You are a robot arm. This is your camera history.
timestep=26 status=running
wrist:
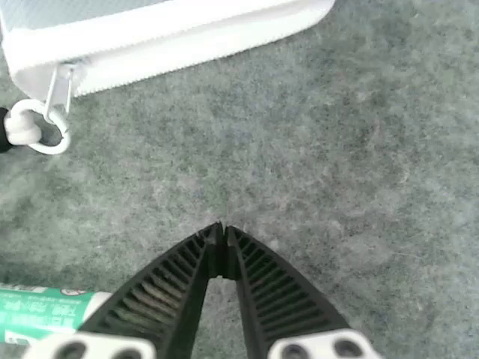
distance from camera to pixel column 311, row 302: 9.4 cm
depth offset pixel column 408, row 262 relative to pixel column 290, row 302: 8.7 cm
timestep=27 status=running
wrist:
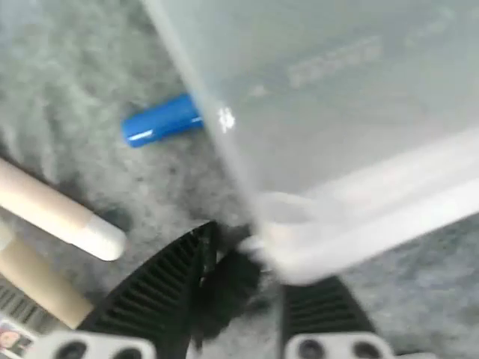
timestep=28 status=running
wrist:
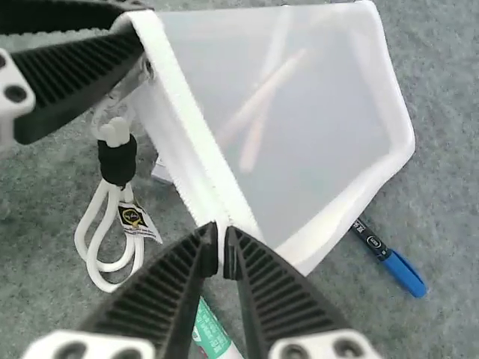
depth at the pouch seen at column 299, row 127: 21.8 cm
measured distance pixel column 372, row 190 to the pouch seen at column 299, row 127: 7.3 cm
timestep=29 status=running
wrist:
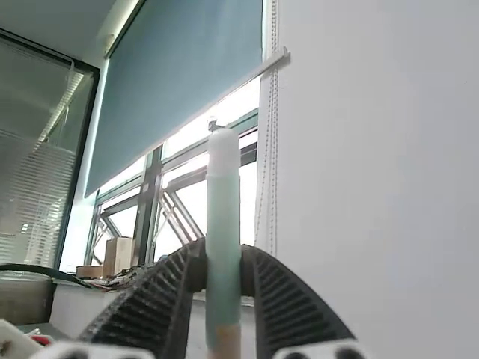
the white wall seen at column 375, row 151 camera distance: 61.2 cm
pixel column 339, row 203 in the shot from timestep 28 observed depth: 22.6 cm
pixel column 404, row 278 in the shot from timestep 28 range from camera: 25.4 cm
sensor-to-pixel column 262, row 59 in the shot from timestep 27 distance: 10.9 cm
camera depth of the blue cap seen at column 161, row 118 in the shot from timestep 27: 11.1 cm
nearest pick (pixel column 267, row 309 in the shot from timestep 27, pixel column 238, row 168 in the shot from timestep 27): Pixel column 238, row 168 in the shot from timestep 27
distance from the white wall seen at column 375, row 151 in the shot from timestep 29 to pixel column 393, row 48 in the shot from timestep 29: 19.9 cm
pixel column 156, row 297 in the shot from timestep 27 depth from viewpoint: 9.3 cm
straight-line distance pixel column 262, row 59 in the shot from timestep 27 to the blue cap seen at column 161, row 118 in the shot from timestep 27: 3.8 cm
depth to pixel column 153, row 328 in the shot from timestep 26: 8.4 cm
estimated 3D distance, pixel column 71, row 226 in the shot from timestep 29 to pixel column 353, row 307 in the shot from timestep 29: 219.4 cm
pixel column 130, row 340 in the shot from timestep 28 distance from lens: 7.4 cm
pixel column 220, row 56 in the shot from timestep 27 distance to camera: 10.9 cm
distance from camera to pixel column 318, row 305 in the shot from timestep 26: 9.2 cm
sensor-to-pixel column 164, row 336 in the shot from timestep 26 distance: 8.1 cm
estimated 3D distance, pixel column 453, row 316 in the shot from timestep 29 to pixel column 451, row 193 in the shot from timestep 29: 17.1 cm
